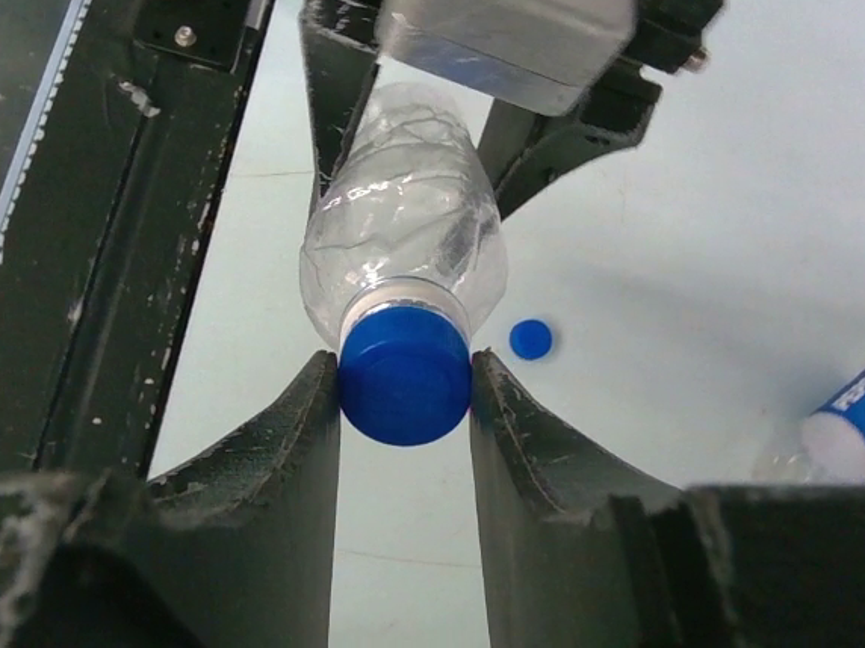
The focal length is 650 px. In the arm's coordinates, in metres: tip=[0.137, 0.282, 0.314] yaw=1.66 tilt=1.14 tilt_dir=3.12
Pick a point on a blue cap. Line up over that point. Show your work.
Blue cap: pixel (404, 373)
Going straight down, the gripper lands at: (406, 364)
Gap right in the picture: about -0.002 m
Gap up in the picture: about -0.004 m
Picture right, in the arm's axes = (cos(yaw), sin(yaw)) = (cos(1.66), sin(1.66)) = (-0.089, 0.996)
Picture up, in the arm's axes = (-sin(yaw), cos(yaw)) = (-0.996, -0.089)
Move = gap right * picture right + gap up * picture up = -0.002 * (-0.089, 0.996) + (-0.004) * (-0.996, -0.089) = (0.004, -0.002) m
Target = tip + move = (0.137, 0.282) + (0.004, -0.002) = (0.141, 0.280) m
Length of the move = sqrt(0.004^2 + (-0.002)^2) = 0.004 m
Lined up already (within 0.02 m)? 0.004 < 0.02, so yes
